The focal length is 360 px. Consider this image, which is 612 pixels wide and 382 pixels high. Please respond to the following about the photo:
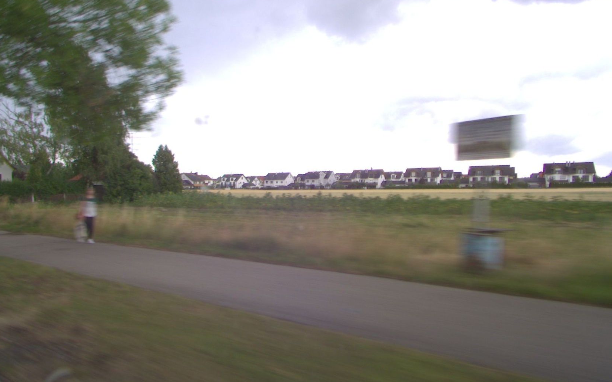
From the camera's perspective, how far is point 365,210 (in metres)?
25.7

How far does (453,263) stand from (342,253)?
2.22 m

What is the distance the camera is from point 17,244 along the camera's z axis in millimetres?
10875

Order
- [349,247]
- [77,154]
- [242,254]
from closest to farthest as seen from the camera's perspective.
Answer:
[349,247]
[242,254]
[77,154]

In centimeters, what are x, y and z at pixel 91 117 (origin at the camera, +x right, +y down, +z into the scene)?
(-581, -191, 960)

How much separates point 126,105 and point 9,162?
4179 centimetres

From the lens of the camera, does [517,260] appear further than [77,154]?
No

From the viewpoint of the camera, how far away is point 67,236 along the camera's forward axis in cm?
1275

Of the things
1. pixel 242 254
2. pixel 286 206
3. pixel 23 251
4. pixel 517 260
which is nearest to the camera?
pixel 517 260

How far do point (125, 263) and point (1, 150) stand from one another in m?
39.9

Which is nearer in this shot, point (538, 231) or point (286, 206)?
point (538, 231)

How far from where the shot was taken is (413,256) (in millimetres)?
7420

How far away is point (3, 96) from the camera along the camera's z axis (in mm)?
5783

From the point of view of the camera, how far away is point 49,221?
15.1 m

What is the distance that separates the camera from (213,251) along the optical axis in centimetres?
919

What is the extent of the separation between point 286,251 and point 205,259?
1945 millimetres

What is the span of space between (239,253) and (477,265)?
5.11 metres

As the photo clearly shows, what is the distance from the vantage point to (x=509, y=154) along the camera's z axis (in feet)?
20.9

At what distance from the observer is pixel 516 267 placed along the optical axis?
6734 millimetres

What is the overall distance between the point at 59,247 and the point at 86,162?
3374cm

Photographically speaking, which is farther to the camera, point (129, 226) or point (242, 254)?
point (129, 226)

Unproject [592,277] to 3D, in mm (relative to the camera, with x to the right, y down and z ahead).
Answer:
(4322, 1255, 5686)

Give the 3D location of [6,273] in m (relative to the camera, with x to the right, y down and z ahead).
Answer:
(-5.65, 1.50, 6.58)
